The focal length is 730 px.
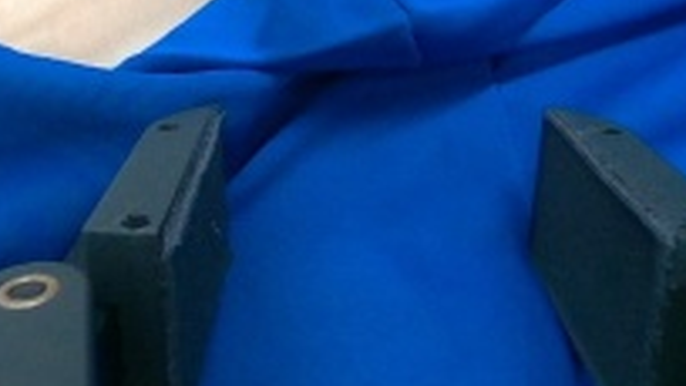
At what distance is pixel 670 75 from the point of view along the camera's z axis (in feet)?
0.374

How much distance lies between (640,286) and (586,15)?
0.058 meters

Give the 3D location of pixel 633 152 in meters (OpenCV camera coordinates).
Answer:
(0.033, -0.005, 0.084)

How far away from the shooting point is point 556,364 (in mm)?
95

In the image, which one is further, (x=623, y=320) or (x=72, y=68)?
(x=72, y=68)

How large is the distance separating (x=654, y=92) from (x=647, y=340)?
53 mm

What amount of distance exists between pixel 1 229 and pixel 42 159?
0.034ft

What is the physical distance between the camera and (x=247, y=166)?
104mm

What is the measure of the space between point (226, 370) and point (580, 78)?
0.068 meters

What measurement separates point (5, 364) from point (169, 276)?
16 mm

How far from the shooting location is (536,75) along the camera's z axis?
114 millimetres

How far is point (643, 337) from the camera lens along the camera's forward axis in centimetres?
7.2

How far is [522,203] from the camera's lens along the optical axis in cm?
10.3

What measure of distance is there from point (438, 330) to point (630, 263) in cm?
2.9

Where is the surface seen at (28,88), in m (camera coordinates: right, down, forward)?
(-0.043, -0.014, 0.098)

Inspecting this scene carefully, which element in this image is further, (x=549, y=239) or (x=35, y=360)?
(x=549, y=239)

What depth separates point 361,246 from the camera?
3.95 inches

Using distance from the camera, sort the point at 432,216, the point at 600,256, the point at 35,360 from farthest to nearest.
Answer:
1. the point at 432,216
2. the point at 600,256
3. the point at 35,360

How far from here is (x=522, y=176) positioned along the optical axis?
0.104 m

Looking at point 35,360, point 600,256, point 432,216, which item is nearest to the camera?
point 35,360

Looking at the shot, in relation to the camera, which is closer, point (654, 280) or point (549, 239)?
point (654, 280)

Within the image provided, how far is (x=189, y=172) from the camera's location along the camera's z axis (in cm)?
8.2

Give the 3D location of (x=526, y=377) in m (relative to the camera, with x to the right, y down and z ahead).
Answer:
(0.023, 0.023, 0.094)
